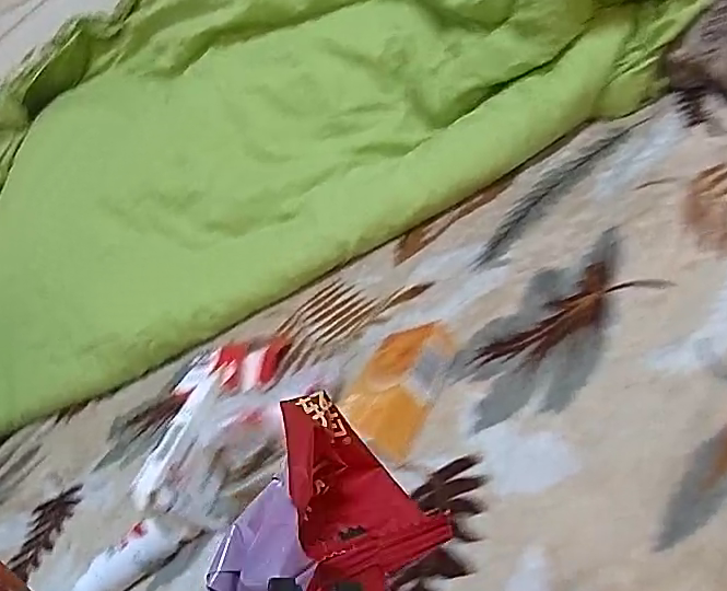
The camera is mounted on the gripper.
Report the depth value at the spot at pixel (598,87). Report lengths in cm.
61.4 cm.

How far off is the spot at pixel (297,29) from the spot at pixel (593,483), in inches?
26.6 in.

